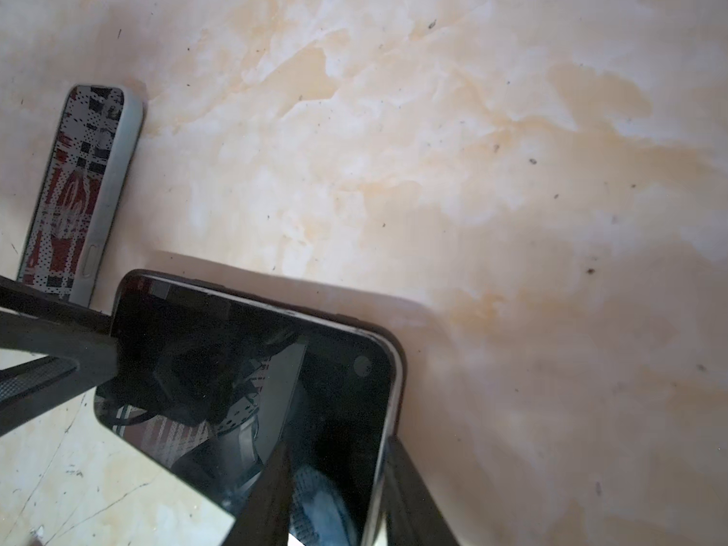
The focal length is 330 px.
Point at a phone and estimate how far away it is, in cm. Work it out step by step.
Location: (244, 372)
Edge pixels: (223, 508), (273, 302)
Span in pixels = √((273 - 223)² + (508 - 302)²) = 212 px
Actual span ≈ 7.7 cm
Depth = focal length · actual span / span in pixels = 330 · 7.7 / 212 = 12.0 cm
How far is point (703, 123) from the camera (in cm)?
8.8
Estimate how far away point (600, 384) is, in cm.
9.0
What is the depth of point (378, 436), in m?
0.101
